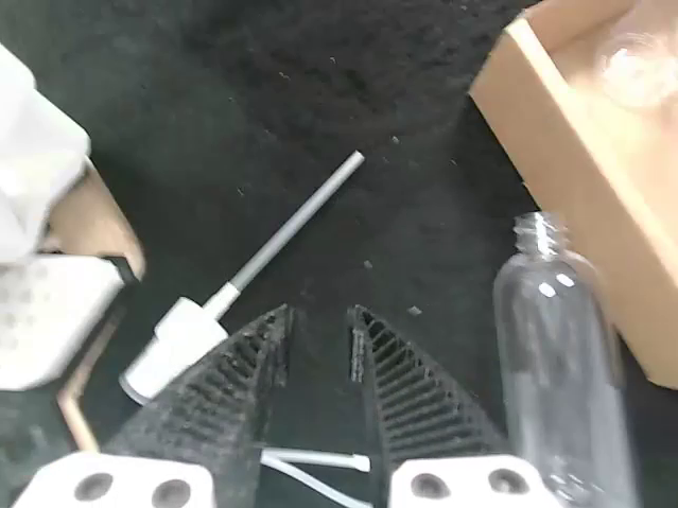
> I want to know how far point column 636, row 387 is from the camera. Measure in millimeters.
209 mm
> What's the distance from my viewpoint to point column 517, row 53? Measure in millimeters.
175 mm
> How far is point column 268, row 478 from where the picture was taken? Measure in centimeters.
19.8 cm
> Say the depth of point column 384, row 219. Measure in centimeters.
21.2 cm
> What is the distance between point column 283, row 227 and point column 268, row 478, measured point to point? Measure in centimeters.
10.4 cm
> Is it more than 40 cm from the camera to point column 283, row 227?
No
